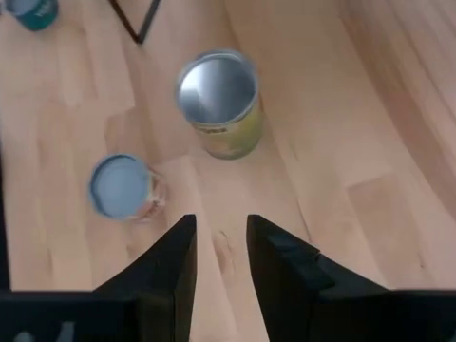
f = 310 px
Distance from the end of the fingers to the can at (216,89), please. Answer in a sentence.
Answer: It measures 155 mm.
